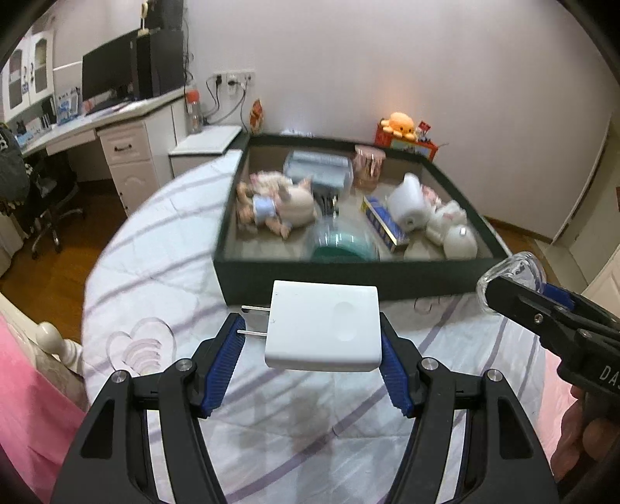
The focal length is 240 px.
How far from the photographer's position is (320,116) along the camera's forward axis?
1212mm

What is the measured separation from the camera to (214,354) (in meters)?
0.082

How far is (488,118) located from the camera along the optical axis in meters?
1.045

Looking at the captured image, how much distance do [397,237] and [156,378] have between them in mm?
237

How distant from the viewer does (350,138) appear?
4.284 feet

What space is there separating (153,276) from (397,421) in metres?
0.233

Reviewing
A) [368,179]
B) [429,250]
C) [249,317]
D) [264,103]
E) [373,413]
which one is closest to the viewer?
[373,413]

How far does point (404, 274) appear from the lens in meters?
0.170

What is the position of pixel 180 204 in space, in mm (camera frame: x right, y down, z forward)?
(-152, -63, 261)

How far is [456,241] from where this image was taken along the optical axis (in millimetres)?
218

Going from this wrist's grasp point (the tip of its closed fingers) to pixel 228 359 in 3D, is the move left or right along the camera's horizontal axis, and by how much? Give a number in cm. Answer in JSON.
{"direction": "left", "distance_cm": 3.2}

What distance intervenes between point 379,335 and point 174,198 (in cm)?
28.4

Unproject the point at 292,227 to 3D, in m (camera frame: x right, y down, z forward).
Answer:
(-0.013, -0.030, 0.251)

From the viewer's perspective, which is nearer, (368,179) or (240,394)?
(240,394)

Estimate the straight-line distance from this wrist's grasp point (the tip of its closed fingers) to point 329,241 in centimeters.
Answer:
6.2

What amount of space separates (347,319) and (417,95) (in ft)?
4.929

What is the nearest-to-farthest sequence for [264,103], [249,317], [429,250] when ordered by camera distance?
1. [249,317]
2. [429,250]
3. [264,103]

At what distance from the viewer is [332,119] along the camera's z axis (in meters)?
1.224

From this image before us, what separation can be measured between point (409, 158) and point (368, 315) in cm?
33.0

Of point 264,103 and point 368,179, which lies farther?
point 264,103

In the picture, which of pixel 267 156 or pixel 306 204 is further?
pixel 267 156

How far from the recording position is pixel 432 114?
1127mm

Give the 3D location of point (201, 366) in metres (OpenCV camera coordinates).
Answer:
(-0.037, 0.040, 0.075)

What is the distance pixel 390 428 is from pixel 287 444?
0.070m

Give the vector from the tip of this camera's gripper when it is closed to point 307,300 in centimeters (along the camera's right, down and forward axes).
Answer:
(0.2, -1.5, -2.6)

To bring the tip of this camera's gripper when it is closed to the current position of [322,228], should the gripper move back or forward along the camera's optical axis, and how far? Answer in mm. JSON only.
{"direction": "forward", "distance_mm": 48}

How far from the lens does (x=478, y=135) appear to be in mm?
1159
